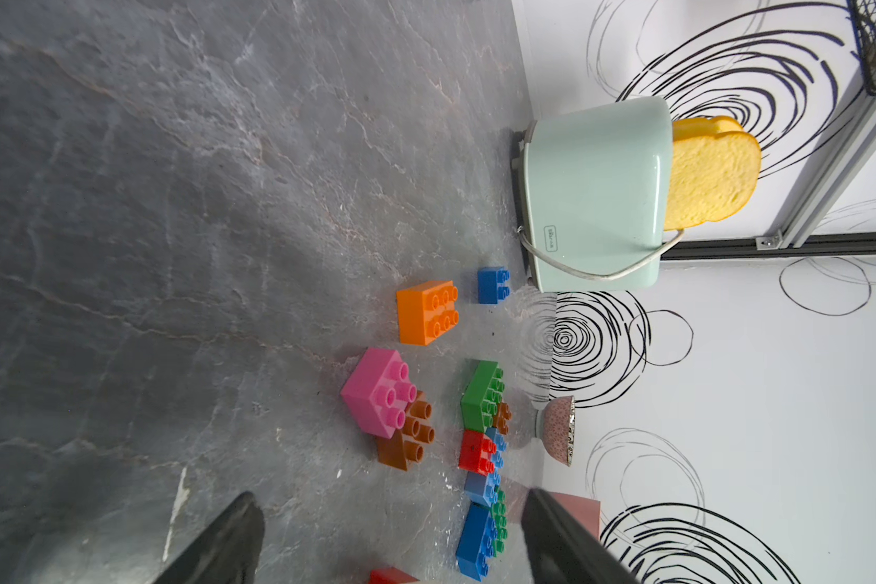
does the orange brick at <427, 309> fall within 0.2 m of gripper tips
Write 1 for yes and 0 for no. 1
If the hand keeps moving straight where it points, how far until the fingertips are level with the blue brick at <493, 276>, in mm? 257
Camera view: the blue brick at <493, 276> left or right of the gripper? right
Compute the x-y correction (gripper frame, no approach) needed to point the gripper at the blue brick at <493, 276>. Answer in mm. 103 right, then 48 down
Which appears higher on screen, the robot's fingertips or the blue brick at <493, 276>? the blue brick at <493, 276>
